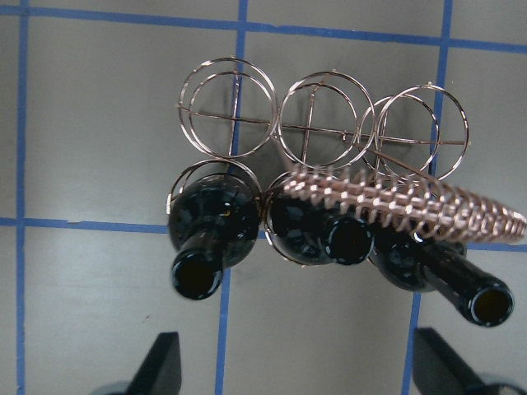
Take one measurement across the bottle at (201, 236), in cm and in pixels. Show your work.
Real size ≈ 6.6 cm
Endpoints: (170, 236), (257, 236)
Size in pixels = 257 - 170 = 87 px
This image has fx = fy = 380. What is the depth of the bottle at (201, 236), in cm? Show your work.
Distance from the camera = focal length × real size / size in pixels = 380 × 6.6 / 87 = 28.8 cm
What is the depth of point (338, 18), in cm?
42.9
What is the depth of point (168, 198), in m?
0.44
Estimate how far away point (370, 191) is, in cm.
13.3
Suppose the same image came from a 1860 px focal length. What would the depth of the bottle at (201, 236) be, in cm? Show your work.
Distance from the camera = focal length × real size / size in pixels = 1860 × 6.6 / 87 = 141.1 cm
